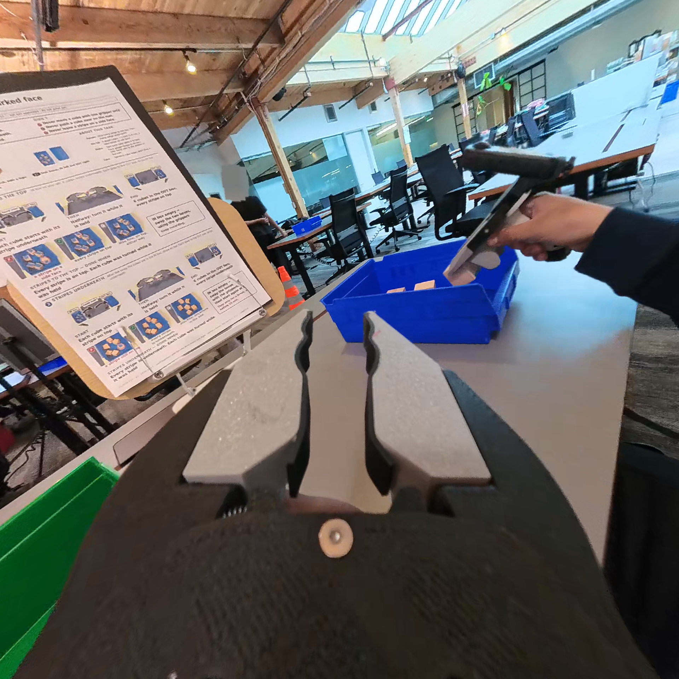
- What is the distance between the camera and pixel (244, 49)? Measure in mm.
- I'd estimate 4242 mm.
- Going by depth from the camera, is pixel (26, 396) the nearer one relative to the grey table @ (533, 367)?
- No.
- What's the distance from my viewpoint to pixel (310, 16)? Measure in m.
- Maybe 4.016 m.
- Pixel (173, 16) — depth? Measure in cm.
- Somewhere near 340.3 cm.
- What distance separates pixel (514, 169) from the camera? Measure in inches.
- 14.4 in from the camera.
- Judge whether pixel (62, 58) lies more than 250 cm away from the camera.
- Yes.
